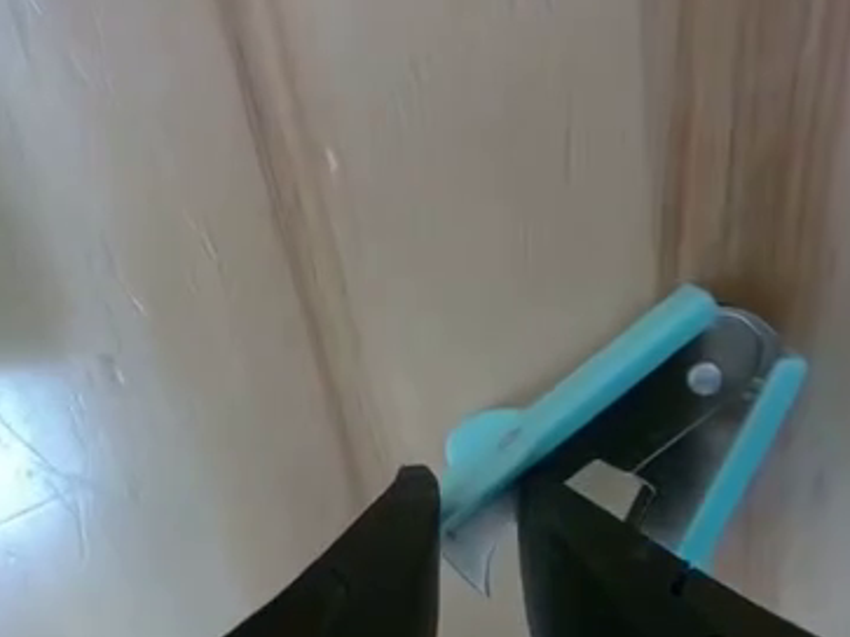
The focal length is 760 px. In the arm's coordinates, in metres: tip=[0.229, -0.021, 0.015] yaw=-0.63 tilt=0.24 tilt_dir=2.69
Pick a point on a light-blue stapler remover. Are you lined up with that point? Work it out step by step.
Light-blue stapler remover: pixel (668, 401)
Spot straight below the gripper: (510, 402)
Error right in the picture ≈ 0.027 m
Error up in the picture ≈ 0.007 m
Picture right, in the arm's axes = (cos(yaw), sin(yaw)) = (cos(-0.63), sin(-0.63)) = (0.808, -0.589)
Picture up, in the arm's axes = (-sin(yaw), cos(yaw)) = (0.589, 0.808)
Move = error right × picture right + error up × picture up = 0.027 × (0.808, -0.589) + 0.007 × (0.589, 0.808) = (0.026, -0.010) m
New position = tip + move = (0.229, -0.021) + (0.026, -0.010) = (0.255, -0.031) m
Length of the move = √(0.026² + (-0.010)²) = 0.028 m
Lined up (within 0.02 m)? 0.028 ≥ 0.02, so no
